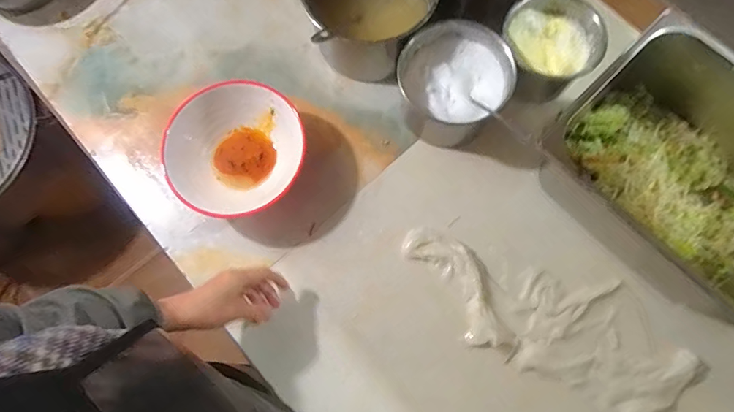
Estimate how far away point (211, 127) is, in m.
0.619
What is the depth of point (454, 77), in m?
0.598
